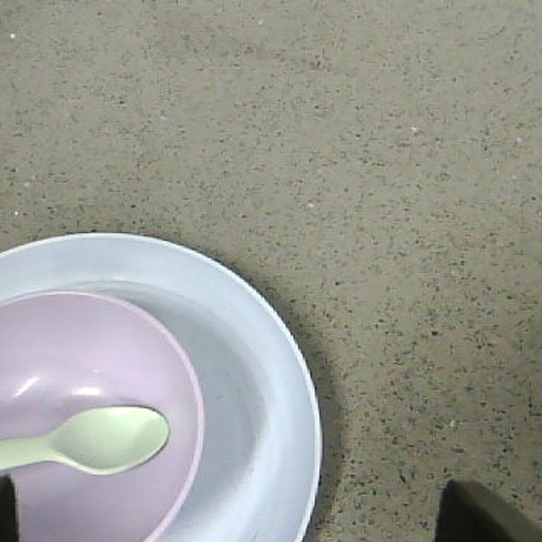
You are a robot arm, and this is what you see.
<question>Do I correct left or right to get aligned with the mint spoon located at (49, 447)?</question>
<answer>left</answer>
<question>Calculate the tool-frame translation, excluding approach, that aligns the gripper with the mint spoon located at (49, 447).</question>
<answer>left by 7.7 centimeters, down by 9.1 centimeters</answer>
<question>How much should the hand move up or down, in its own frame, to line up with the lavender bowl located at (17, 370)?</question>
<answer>down by 7.5 centimeters</answer>
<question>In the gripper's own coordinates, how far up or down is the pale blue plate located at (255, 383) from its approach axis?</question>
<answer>down by 8.2 centimeters</answer>
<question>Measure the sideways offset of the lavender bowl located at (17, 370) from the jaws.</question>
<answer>left by 10.2 centimeters</answer>
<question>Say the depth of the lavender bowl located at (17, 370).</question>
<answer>36.9 centimeters</answer>
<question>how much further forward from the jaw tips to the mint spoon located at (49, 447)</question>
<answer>19.2 centimeters</answer>
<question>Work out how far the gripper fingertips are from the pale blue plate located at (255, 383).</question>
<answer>25.2 centimeters</answer>
